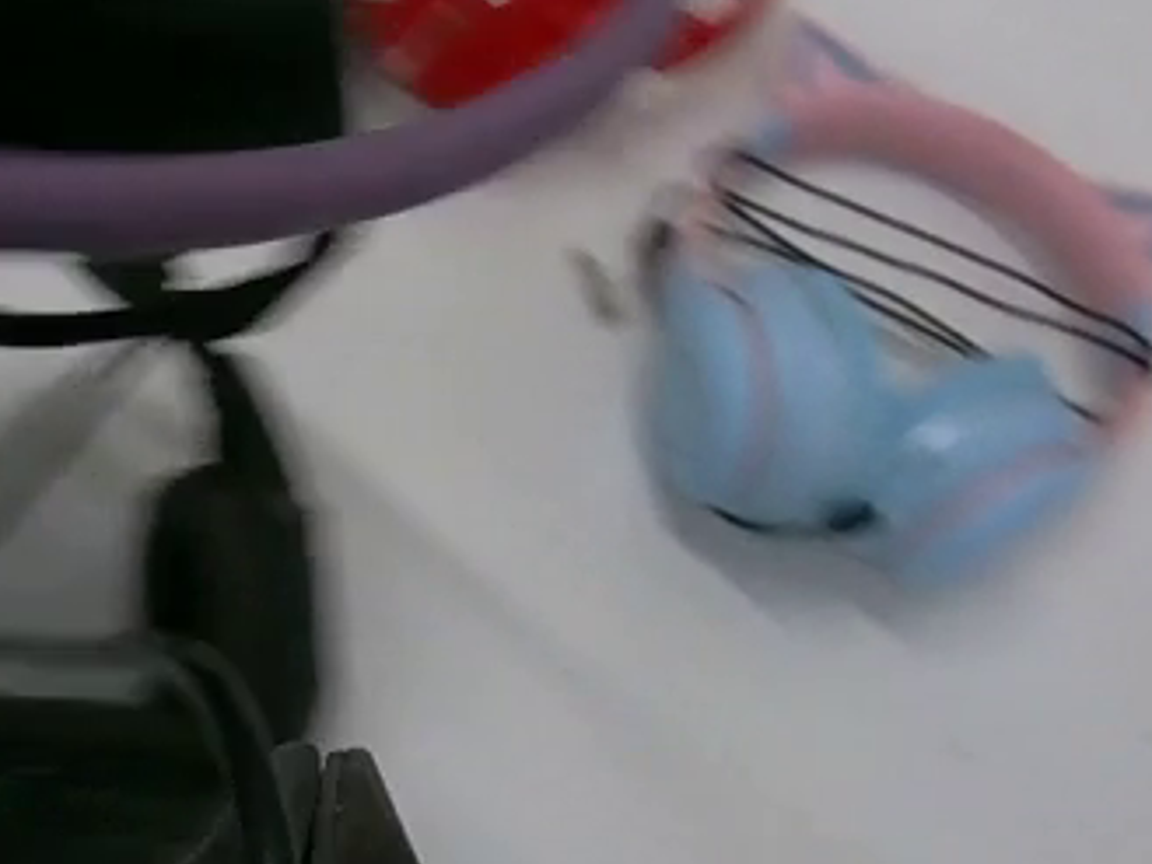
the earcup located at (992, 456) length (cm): 7.7
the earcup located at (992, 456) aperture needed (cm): 5.4
